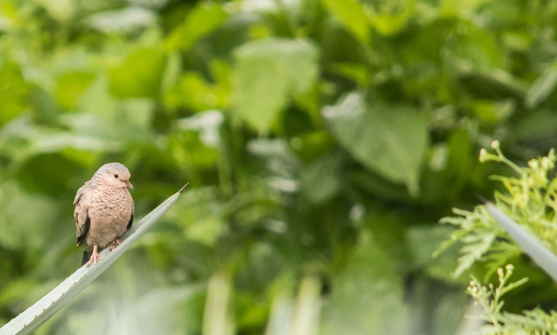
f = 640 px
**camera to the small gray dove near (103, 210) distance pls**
71.3cm

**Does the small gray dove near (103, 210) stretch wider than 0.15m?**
No

